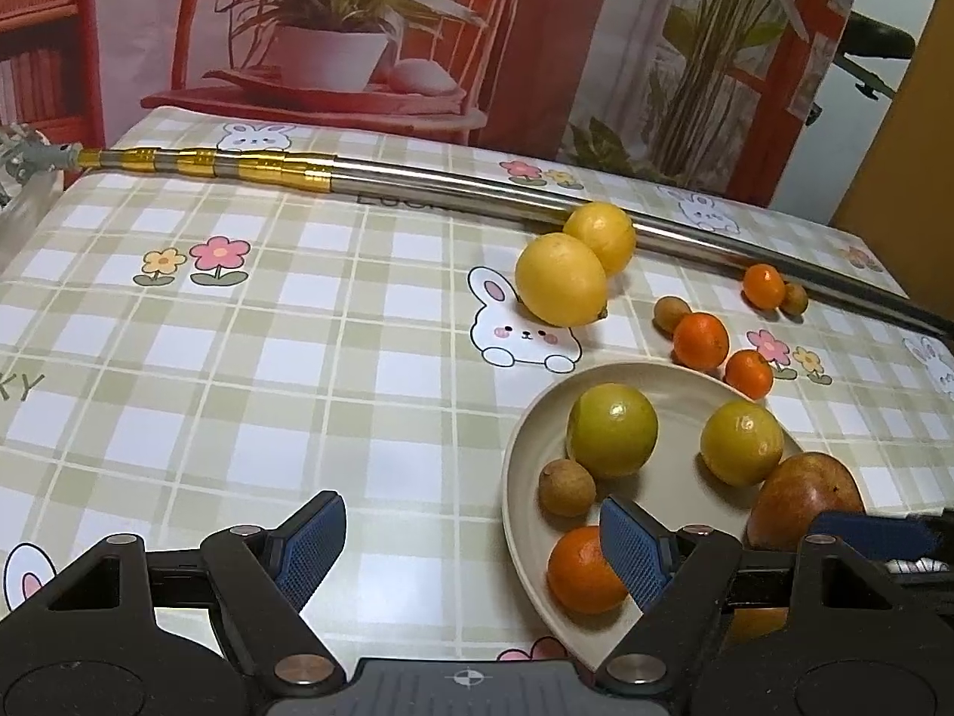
[request] To pick up the small brown fruit near 566,490, how wide is it across? Use cm.
[reply] 3 centimeters.
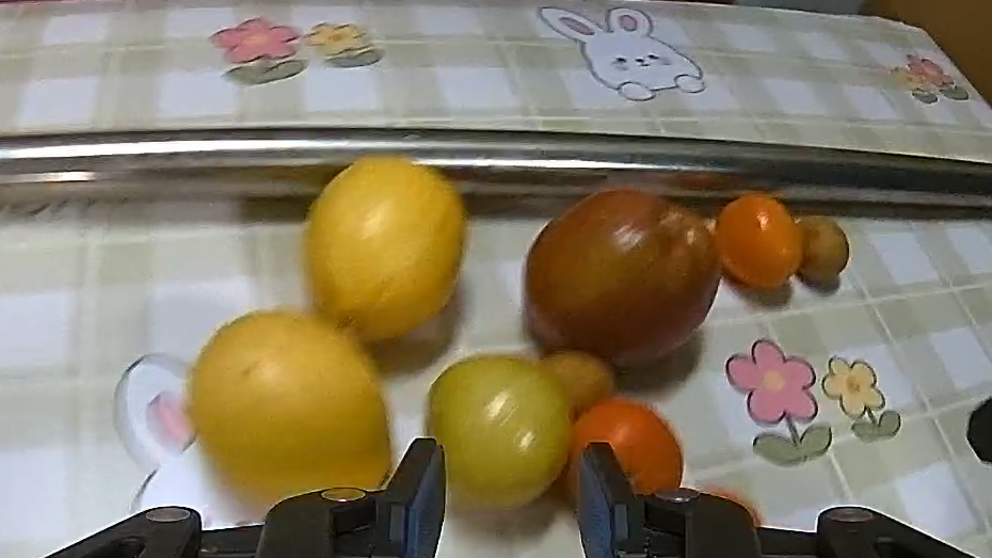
[request] To pick up the brownish fruit near 619,283, how wide is it across? Use cm.
[reply] 7 centimeters.
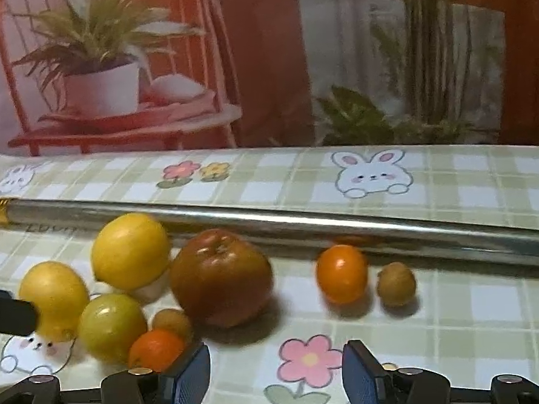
[request] To pick up the brownish round fruit near 221,279, how wide is it across? Use cm.
[reply] 6 centimeters.
